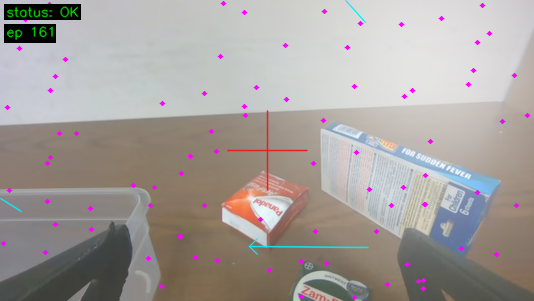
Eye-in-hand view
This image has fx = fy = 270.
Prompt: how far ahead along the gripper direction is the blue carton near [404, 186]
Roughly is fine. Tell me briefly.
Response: 0.16 m along the approach axis.

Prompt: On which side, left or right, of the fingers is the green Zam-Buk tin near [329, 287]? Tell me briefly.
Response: Right, I think.

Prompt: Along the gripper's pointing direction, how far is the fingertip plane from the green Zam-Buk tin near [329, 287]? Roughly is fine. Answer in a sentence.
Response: It's 0.09 m.

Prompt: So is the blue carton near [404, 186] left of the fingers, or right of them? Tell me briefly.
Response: Right, that's it.

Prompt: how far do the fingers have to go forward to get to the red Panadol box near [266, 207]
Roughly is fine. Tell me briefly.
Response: Around 0.17 m to go.

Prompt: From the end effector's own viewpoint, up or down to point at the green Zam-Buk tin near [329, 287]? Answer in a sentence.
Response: Move down in the image.

